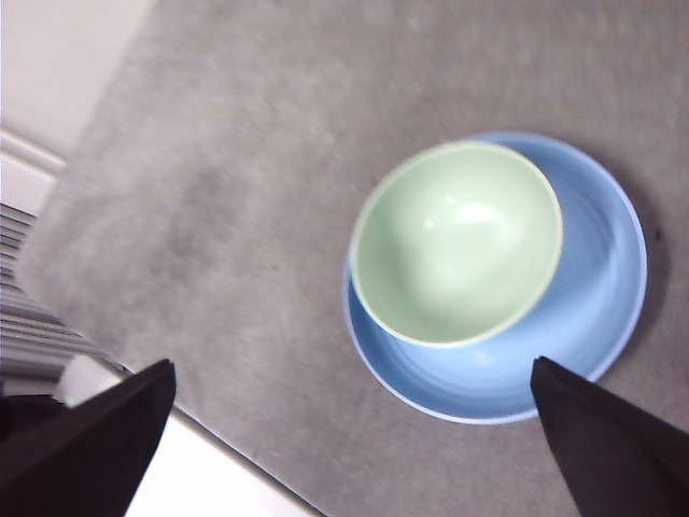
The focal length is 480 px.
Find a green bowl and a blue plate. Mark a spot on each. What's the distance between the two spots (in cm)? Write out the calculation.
Green bowl: pixel (458, 236), depth ≈ 36.4 cm
Blue plate: pixel (582, 322), depth ≈ 30.4 cm
Offset in the image plane ≈ 8.6 cm
Depth offset = 36.4 − 30.4 = 6.0 cm
Straight-line distance = √(offset in the image plane² + depth offset²) = √(8.6² + 6.0²) = 10.5 cm
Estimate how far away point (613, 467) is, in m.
0.090
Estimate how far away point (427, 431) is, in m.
0.332
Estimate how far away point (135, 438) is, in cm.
10.4
